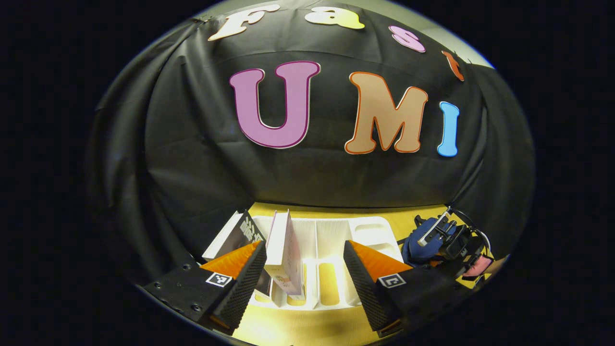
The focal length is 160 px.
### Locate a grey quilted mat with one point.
Grey quilted mat not found

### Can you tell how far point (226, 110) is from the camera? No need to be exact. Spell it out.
Forty-two centimetres

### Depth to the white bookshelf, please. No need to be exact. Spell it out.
Thirty-seven centimetres

